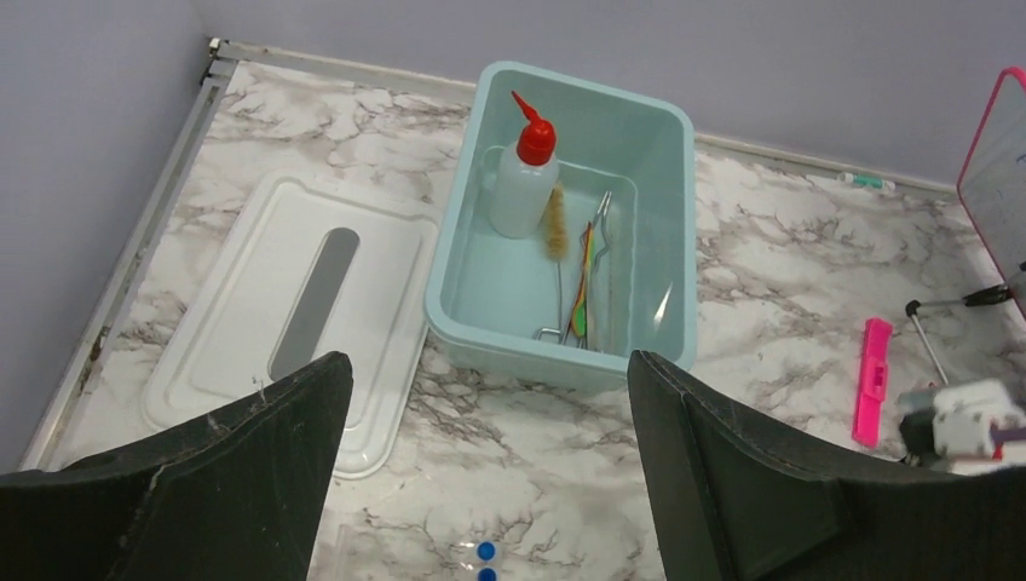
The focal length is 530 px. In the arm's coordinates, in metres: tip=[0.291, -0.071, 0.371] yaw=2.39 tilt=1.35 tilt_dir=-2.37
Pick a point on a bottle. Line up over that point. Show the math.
Bottle: at (529, 166)
Going straight down, the gripper lands at: (429, 500)
Error right in the picture ≈ 0.068 m
Error up in the picture ≈ 0.283 m
Picture right, in the arm's axes = (cos(yaw), sin(yaw)) = (cos(2.39), sin(2.39)) = (-0.731, 0.683)
Picture up, in the arm's axes = (-sin(yaw), cos(yaw)) = (-0.683, -0.731)
Move = error right × picture right + error up × picture up = 0.068 × (-0.731, 0.683) + 0.283 × (-0.683, -0.731) = (-0.243, -0.160) m
Target = tip + move = (0.291, -0.071) + (-0.243, -0.160) = (0.048, -0.231) m
Length of the move = √((-0.243)² + (-0.160)²) = 0.291 m
Lined up before moving (within 0.02 m)? 0.291 ≥ 0.02, so no
